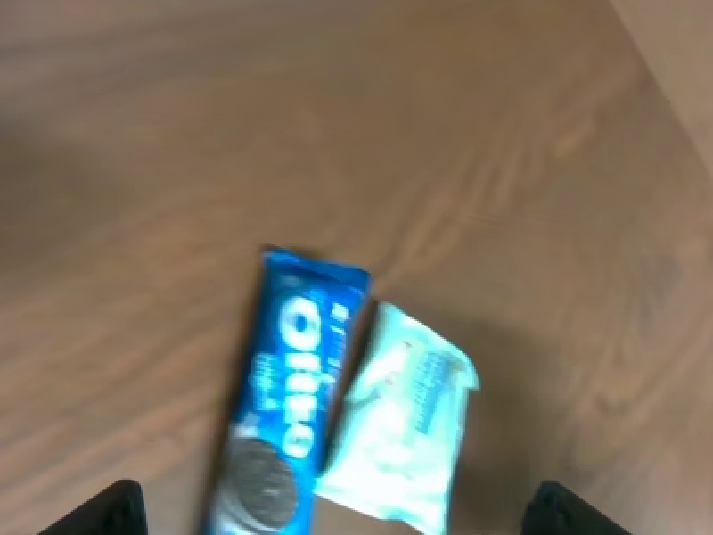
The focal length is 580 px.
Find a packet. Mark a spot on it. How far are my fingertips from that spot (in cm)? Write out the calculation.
Where the fingertips would meet: at (326, 512), depth ~ 9.5 cm
Packet: at (389, 473), depth ~ 33.3 cm
Ahead = object depth - fingertip depth = 33.3 - 9.5 = 23.8 cm
Right of the fingertips ~ 3.4 cm
Down from the fingertips ~ 6.1 cm
Distance = sqrt(ahead**2 + right**2 + down**2) = sqrt(23.8**2 + 3.4**2 + 6.1**2) = 24.8 cm
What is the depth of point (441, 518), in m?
0.34
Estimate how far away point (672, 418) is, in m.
0.55
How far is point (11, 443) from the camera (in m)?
0.26
